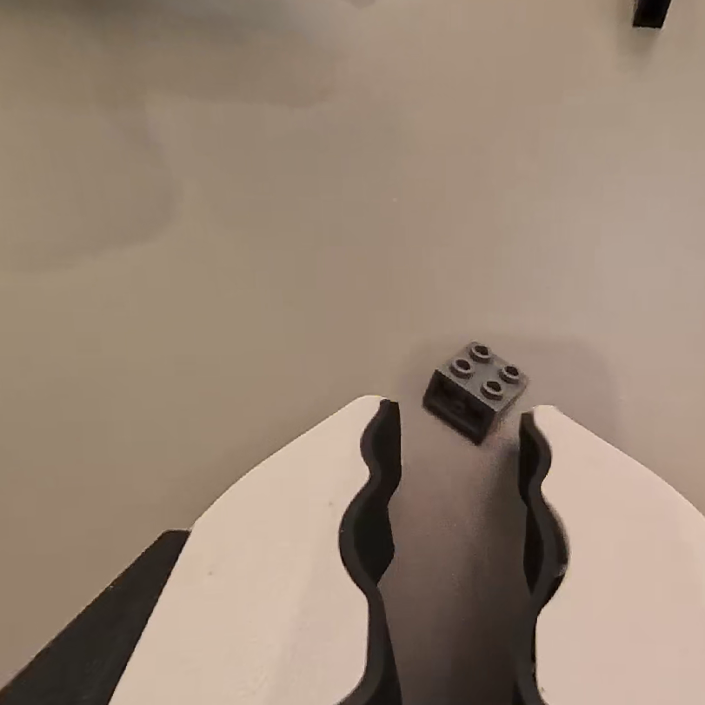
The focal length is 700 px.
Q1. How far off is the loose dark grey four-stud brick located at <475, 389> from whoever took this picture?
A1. 14.4 cm

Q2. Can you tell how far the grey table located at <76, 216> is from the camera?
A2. 18.7 cm

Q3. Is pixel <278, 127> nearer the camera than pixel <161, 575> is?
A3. nope

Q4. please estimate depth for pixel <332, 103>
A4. 19.2 cm

